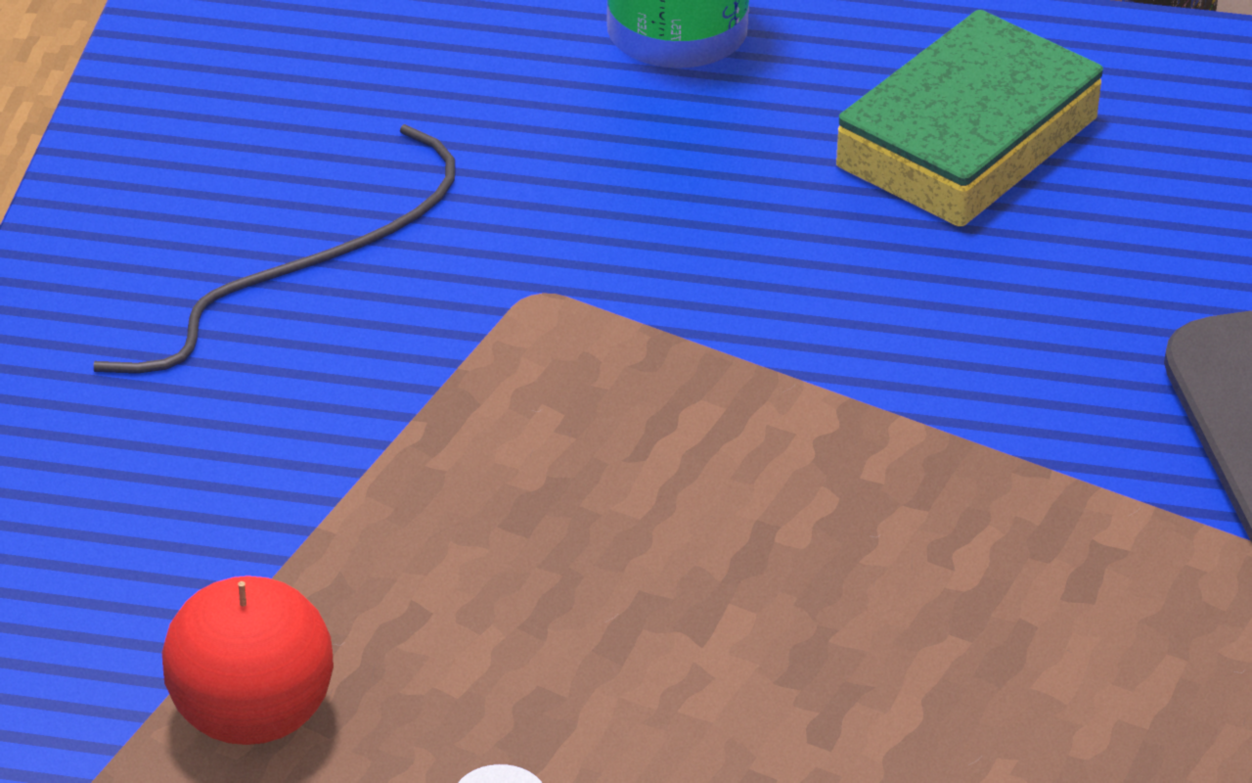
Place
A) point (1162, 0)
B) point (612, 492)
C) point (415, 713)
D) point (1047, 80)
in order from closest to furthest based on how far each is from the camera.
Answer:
1. point (415, 713)
2. point (612, 492)
3. point (1047, 80)
4. point (1162, 0)

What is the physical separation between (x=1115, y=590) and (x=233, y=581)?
1.120 ft

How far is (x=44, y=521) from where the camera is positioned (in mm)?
1419

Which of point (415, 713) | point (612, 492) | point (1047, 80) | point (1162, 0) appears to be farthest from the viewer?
point (1162, 0)

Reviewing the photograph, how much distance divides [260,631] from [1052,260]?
0.429 metres

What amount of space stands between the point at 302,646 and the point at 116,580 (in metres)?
0.127

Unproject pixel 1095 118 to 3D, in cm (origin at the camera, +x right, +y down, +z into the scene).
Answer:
(21.1, -12.2, 162.0)

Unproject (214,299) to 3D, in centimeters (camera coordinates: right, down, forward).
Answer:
(-17.3, -3.9, 151.8)

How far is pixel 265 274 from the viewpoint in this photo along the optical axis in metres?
1.528

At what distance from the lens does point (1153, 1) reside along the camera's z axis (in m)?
2.467

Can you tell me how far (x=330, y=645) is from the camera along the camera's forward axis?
1.315 meters

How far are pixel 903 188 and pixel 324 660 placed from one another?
0.396m

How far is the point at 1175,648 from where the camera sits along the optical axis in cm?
136.9

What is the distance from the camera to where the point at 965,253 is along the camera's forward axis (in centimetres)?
155.1

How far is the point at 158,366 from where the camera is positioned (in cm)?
148.4

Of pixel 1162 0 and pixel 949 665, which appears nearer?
pixel 949 665

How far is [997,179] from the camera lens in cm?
156.7

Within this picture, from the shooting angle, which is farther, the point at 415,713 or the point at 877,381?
the point at 877,381

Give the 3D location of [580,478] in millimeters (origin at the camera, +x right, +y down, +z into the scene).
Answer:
(-18, 34, 1437)

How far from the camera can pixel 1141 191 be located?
158.4cm

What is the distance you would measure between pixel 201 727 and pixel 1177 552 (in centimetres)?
38.7

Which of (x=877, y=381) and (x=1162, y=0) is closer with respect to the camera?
(x=877, y=381)

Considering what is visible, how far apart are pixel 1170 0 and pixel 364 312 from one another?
42.63 inches
